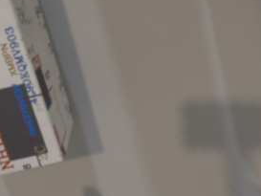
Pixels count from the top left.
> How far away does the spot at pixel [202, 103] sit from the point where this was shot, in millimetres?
Approximately 211 mm.
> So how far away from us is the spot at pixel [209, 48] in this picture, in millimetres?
Approximately 201 mm.
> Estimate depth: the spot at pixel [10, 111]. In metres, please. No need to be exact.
Approximately 0.14 m.
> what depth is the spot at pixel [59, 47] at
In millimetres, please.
Approximately 194 mm.
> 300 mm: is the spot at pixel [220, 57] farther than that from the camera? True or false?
False.
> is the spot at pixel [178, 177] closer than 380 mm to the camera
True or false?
True.
